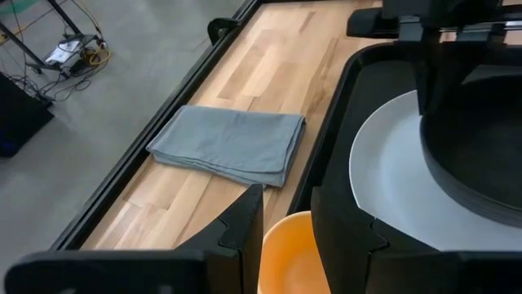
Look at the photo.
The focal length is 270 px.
How far forward until the jaws are level with the white plate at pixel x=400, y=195? Use a full sentence. -> The forward distance from the fingertips along the approach axis to the white plate is 16.1 cm.
How far forward until the jaws are level with the black bowl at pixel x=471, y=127? Use a full sentence. -> The forward distance from the fingertips along the approach axis to the black bowl is 16.1 cm.
The black bowl — left of the gripper or not? -> no
So is the white plate left of the fingers, or right of them? Use a full sentence. -> Compared with the jaws, the white plate is off to the right.
